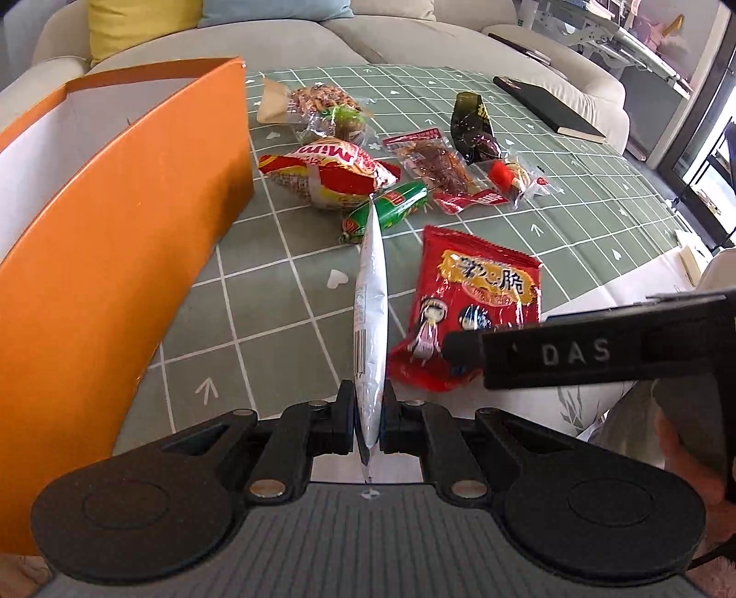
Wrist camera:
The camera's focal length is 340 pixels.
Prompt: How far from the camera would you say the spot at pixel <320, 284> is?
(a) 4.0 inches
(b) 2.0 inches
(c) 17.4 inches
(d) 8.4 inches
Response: d

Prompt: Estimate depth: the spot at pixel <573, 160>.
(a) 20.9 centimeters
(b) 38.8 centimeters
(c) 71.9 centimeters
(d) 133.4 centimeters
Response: b

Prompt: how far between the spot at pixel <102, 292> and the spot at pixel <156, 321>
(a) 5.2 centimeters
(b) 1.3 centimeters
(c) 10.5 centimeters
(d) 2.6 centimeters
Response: a

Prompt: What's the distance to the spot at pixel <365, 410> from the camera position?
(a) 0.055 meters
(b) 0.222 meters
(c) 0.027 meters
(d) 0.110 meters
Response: d

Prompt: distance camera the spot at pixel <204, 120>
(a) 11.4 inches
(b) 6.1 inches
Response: b

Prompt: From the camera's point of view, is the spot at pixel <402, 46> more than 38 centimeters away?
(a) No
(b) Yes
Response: b

